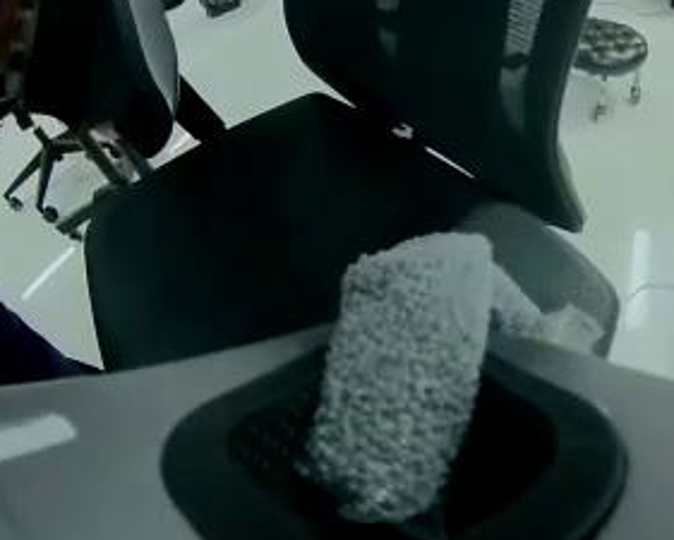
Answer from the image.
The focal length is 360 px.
Operator: Which of the point at <600, 51> and the point at <636, 18> is the camera farther from?
Robot: the point at <636, 18>
Operator: Q: distance between the point at <668, 339> and the point at <636, 18>?
Robot: about 169.2cm
Operator: how far is the point at <600, 51> from the point at <526, 99> in real life
Robot: about 103.5cm
Operator: Hey, which is nearer the camera, the point at <284, 82> or the point at <526, 99>?
Robot: the point at <526, 99>
Operator: Check: the point at <461, 15> nearer than 10cm to camera?
Robot: no
